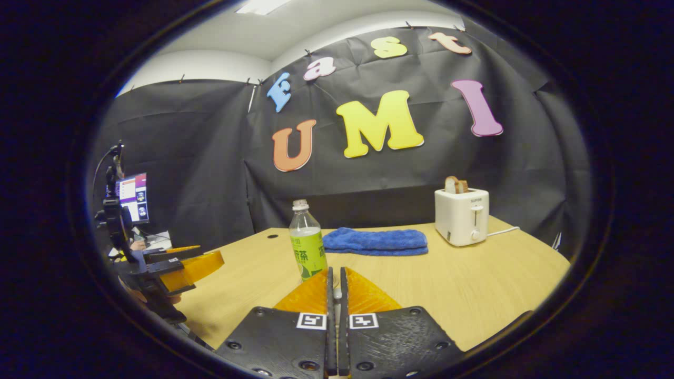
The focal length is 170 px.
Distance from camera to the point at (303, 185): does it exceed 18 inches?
yes
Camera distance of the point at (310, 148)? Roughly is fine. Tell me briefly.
Maybe 33 inches.
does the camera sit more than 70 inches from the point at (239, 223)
no
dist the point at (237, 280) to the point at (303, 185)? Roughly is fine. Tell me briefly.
About 24 inches.
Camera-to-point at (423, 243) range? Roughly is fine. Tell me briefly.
The point at (423, 243) sits about 16 inches away.
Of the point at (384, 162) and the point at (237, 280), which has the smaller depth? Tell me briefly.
The nearer one is the point at (237, 280).
